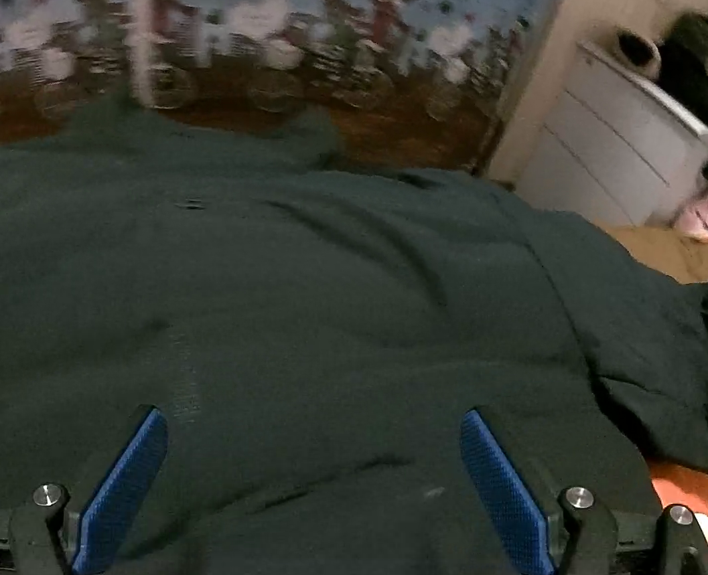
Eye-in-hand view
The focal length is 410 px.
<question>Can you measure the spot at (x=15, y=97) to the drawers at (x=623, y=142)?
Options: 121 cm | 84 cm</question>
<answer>121 cm</answer>
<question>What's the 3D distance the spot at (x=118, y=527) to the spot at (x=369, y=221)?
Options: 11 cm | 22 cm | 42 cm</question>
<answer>22 cm</answer>
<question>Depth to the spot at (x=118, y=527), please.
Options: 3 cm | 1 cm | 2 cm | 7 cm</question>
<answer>7 cm</answer>
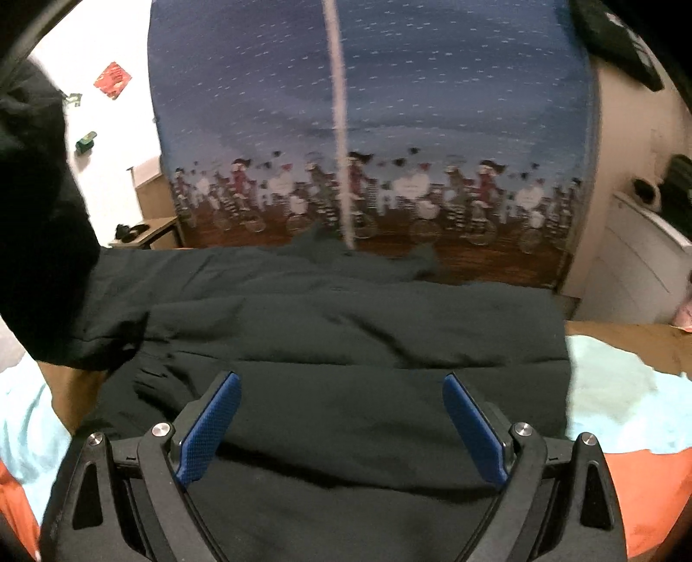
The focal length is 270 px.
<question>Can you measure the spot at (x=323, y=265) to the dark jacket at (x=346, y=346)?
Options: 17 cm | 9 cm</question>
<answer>17 cm</answer>
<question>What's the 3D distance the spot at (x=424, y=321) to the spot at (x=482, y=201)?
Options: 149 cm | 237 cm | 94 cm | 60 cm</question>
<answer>60 cm</answer>
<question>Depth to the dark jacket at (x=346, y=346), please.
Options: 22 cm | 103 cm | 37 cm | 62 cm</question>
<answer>22 cm</answer>
